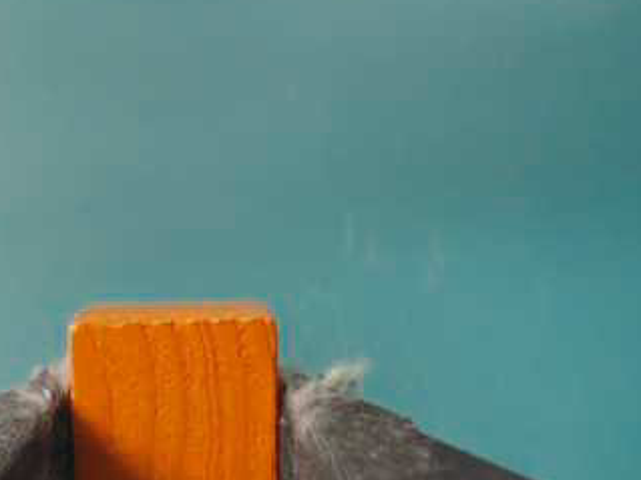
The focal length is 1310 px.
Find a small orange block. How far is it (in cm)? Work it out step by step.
Location: (173, 380)
Opposite edges: (73, 415), (276, 413)
Apparent size = √((276 − 73)² + (415 − 413)²) = 203 px
True size ≈ 2.2 cm
Depth = focal length × true size ÷ apparent size = 1310 × 2.2 ÷ 203 = 14.2 cm
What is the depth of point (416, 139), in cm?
37.6
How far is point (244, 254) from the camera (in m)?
0.366
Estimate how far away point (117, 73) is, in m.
0.380
